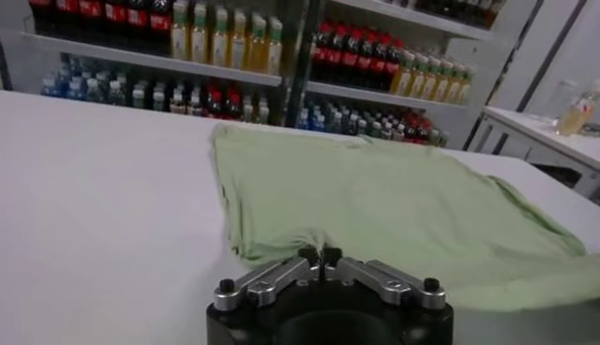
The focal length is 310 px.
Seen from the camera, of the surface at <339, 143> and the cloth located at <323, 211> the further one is the surface at <339, 143>.
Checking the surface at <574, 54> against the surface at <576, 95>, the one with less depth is the surface at <576, 95>.
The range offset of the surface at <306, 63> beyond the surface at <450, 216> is 69.5 cm.
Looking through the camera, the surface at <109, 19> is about 105.5 cm away.
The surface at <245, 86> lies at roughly 146.2 cm from the camera.
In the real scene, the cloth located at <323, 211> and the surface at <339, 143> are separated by 23.0 cm, point to point.
